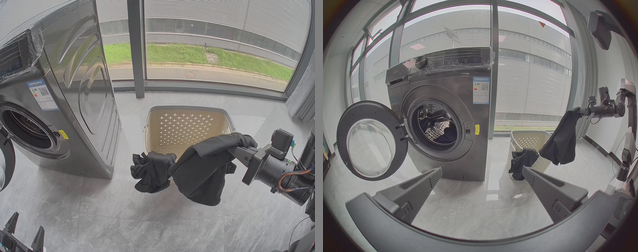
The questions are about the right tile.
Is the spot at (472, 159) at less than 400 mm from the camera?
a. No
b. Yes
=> a
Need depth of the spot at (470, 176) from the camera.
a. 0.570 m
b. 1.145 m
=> a
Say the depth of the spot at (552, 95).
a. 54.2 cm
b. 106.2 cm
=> b
